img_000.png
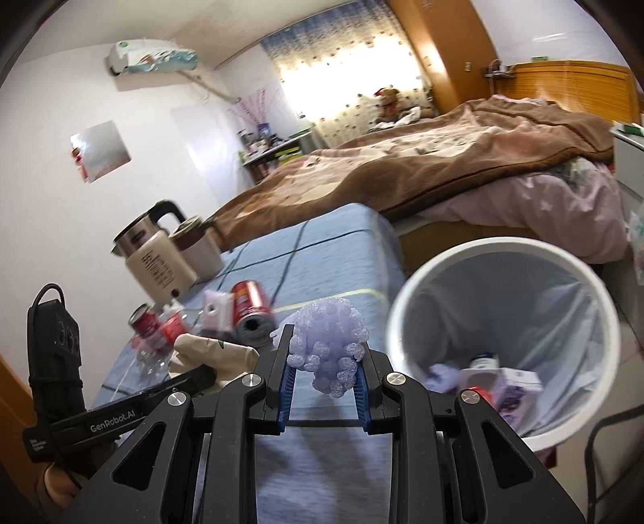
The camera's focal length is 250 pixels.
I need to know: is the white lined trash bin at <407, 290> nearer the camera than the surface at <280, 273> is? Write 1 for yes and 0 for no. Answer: 1
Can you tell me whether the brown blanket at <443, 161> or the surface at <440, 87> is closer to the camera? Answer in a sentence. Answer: Weighing the brown blanket at <443, 161> against the surface at <440, 87> for camera distance, the nearer is the brown blanket at <443, 161>.
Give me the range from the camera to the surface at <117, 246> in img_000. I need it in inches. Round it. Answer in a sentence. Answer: The surface at <117, 246> in img_000 appears at a camera distance of 17 inches.
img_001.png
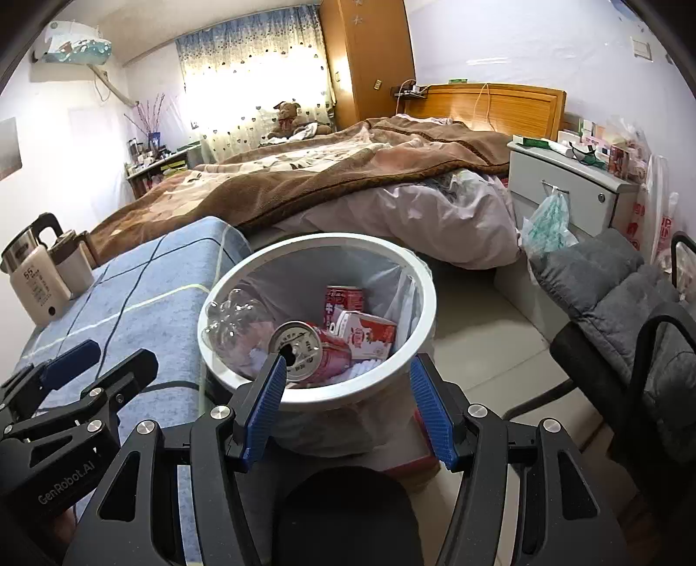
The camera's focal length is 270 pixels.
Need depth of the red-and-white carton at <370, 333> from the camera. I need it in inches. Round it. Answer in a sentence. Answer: From where the picture was taken, the red-and-white carton at <370, 333> is about 12 inches away.
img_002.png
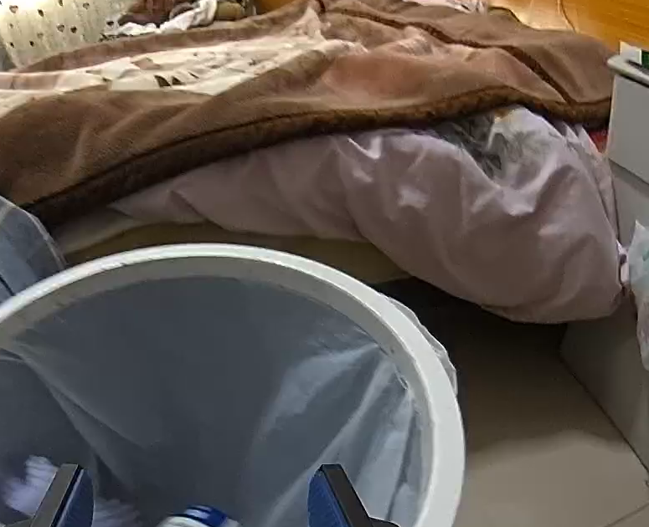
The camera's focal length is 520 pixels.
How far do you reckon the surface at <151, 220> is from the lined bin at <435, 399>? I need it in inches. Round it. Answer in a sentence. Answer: A string stretched from the surface at <151, 220> to the lined bin at <435, 399> would measure 19 inches.
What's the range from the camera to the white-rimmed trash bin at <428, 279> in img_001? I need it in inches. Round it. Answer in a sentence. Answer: In camera coordinates, the white-rimmed trash bin at <428, 279> in img_001 has a depth of 10 inches.
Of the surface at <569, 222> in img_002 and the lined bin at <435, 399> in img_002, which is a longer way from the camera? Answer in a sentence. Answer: Measured from the camera, the farther of the surface at <569, 222> in img_002 and the lined bin at <435, 399> in img_002 is the surface at <569, 222> in img_002.
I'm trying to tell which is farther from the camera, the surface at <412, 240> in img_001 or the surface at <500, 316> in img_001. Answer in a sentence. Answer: Between the surface at <412, 240> in img_001 and the surface at <500, 316> in img_001, the greater distance from the camera belongs to the surface at <500, 316> in img_001.
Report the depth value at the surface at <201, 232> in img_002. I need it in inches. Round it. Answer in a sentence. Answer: The camera sees the surface at <201, 232> in img_002 at a depth of 25 inches.
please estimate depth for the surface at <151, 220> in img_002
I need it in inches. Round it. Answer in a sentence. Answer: The distance from the camera to the surface at <151, 220> in img_002 is 23 inches.
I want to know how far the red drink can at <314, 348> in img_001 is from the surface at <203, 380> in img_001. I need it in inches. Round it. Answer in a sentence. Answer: The estimated distance from the surface at <203, 380> in img_001 to the red drink can at <314, 348> in img_001 is 4 inches.
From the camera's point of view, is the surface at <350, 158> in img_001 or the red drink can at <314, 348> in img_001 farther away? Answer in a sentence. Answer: Checking the red drink can at <314, 348> in img_001 against the surface at <350, 158> in img_001, the farther from the camera turns out to be the surface at <350, 158> in img_001.
